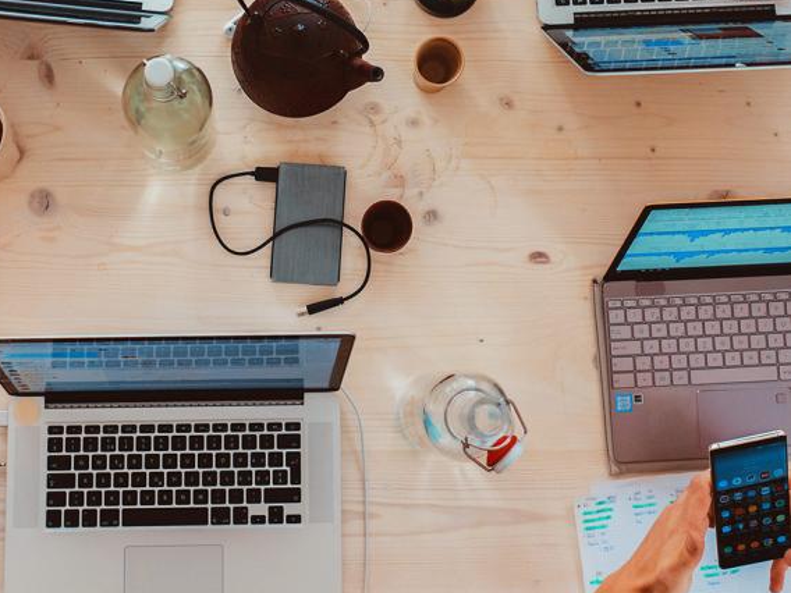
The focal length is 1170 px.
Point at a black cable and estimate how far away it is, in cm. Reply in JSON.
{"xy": [287, 228], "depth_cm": 130.3}
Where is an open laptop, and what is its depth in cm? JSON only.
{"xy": [173, 485], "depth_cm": 125.8}
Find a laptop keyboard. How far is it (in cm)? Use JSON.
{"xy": [173, 473], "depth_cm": 125.9}
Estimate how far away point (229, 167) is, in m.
1.323
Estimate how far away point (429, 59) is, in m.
1.344
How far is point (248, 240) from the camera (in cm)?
131.1
